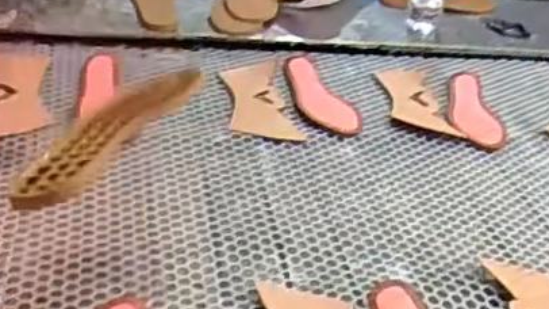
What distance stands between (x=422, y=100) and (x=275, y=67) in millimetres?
221

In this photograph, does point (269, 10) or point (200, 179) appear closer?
point (200, 179)

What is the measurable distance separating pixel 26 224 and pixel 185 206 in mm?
162

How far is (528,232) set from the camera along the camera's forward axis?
0.852 m

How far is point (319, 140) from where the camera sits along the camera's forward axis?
3.187 feet

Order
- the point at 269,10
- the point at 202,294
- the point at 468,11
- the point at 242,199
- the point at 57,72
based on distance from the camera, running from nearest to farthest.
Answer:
1. the point at 202,294
2. the point at 242,199
3. the point at 57,72
4. the point at 269,10
5. the point at 468,11

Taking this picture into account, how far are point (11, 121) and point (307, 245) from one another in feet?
1.302

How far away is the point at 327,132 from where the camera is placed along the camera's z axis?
99.0 centimetres

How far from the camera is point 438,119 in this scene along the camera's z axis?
40.94 inches

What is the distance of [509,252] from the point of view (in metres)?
0.814

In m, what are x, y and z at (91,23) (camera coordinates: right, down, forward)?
(-0.269, -0.193, 1.140)

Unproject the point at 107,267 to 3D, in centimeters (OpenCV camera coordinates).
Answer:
(-15.9, 10.8, 74.0)

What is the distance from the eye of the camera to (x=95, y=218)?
2.631 feet

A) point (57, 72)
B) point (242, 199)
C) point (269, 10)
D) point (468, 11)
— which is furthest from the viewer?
point (468, 11)

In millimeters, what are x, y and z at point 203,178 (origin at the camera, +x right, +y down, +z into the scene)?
(-81, 27, 881)

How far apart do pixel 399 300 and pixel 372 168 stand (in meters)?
0.260

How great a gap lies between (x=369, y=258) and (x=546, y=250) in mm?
208

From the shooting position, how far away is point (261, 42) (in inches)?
45.96

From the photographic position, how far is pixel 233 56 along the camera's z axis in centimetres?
113.8

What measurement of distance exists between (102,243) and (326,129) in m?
0.351

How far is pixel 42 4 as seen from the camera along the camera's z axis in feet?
3.796

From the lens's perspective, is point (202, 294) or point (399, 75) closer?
point (202, 294)

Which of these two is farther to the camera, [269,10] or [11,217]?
[269,10]
